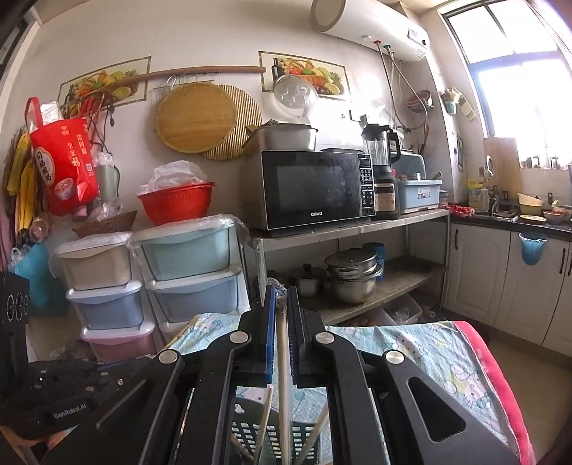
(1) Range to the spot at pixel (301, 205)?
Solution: ~75.9 centimetres.
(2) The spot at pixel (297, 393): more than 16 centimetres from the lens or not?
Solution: Yes.
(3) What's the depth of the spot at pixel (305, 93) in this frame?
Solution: ~101.6 centimetres.
